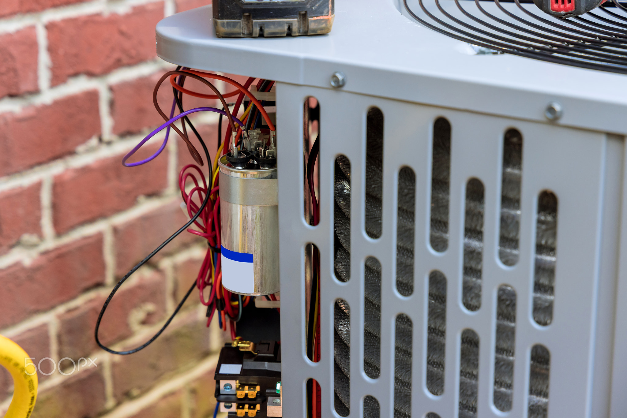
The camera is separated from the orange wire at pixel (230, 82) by 0.709 metres.
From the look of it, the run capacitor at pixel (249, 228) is 0.701 metres from the camera.
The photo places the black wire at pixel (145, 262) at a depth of 0.852 metres.
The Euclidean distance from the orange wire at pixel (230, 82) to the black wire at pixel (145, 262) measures 0.220 metres.
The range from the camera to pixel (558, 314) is 0.601 metres.
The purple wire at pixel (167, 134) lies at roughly 0.793 metres from the camera.
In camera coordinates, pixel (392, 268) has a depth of 0.650 metres.
